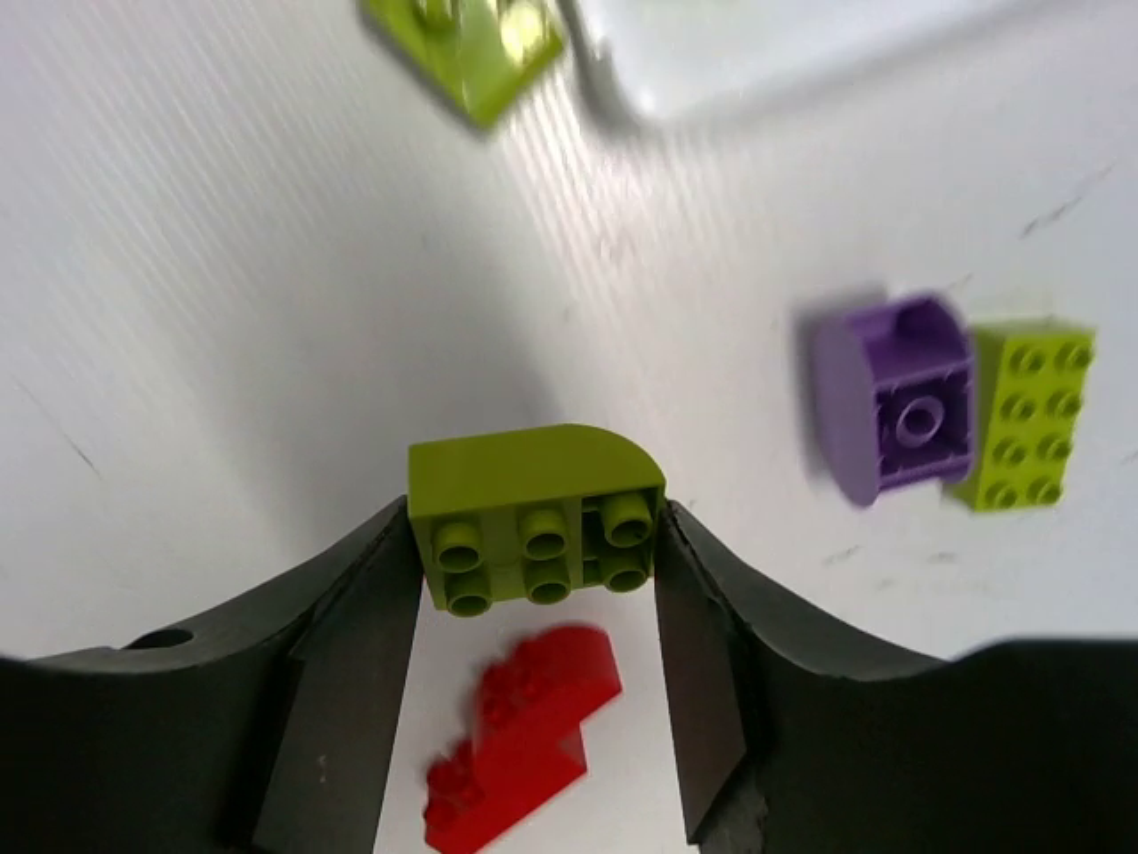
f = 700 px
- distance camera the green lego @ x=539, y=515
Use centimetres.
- 12.7 cm
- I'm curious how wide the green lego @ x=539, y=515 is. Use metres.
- 0.046 m
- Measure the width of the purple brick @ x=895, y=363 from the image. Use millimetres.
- 49 mm
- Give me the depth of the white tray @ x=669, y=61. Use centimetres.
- 19.4 cm
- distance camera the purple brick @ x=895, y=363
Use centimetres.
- 20.0 cm
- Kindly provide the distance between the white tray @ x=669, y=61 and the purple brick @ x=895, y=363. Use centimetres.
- 10.7 cm
